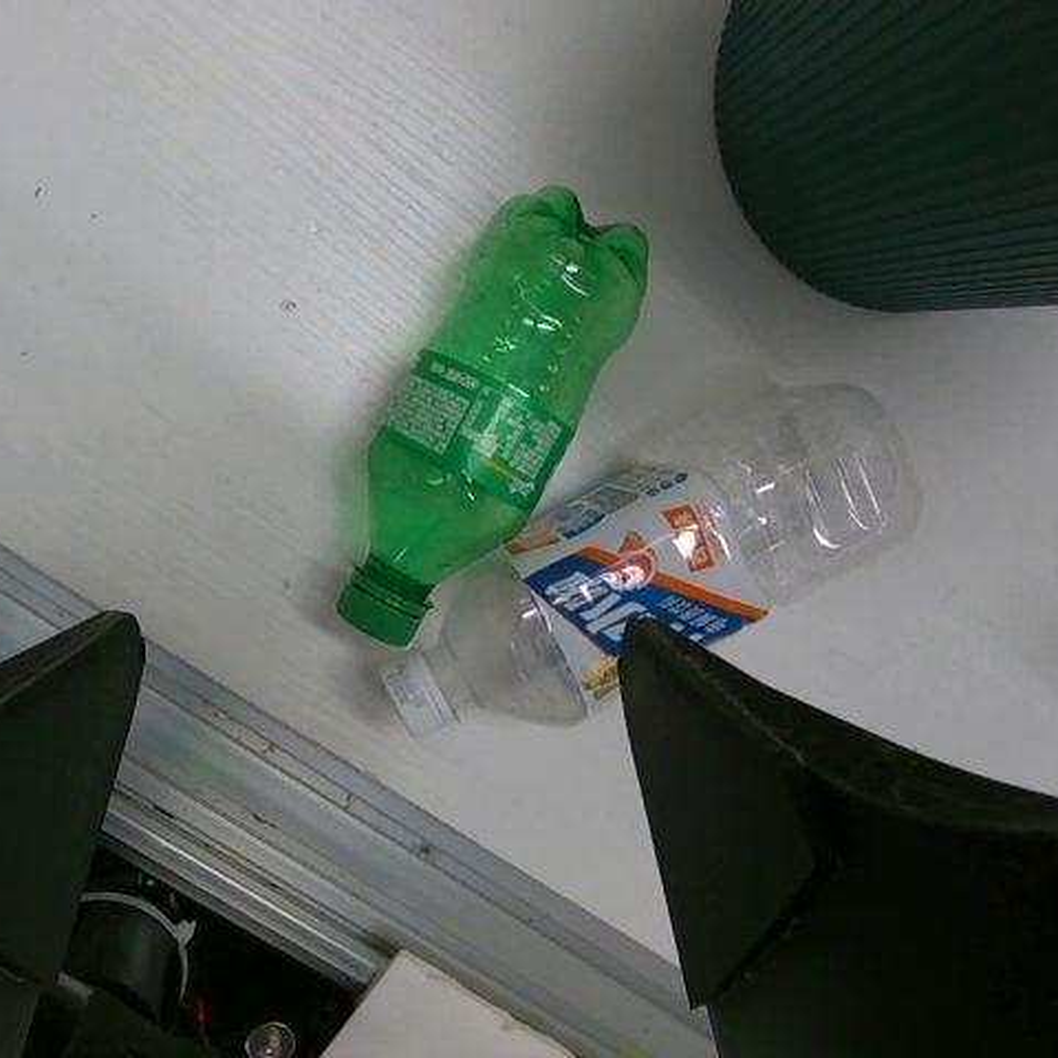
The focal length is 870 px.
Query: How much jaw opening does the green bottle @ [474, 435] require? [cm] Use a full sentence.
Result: The green bottle @ [474, 435] measures 6 centimetres across.
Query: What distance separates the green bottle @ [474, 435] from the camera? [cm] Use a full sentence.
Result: Looking through the camera, the green bottle @ [474, 435] is about 27 centimetres away.
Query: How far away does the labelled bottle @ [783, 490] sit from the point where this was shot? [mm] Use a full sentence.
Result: From where the picture was taken, the labelled bottle @ [783, 490] is about 291 millimetres away.
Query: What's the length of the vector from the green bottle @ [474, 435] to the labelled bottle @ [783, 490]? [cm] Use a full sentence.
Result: distance from the green bottle @ [474, 435] to the labelled bottle @ [783, 490] is roughly 11 centimetres
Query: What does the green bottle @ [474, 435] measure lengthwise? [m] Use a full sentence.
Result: At full length, the green bottle @ [474, 435] measures close to 0.15 metres.
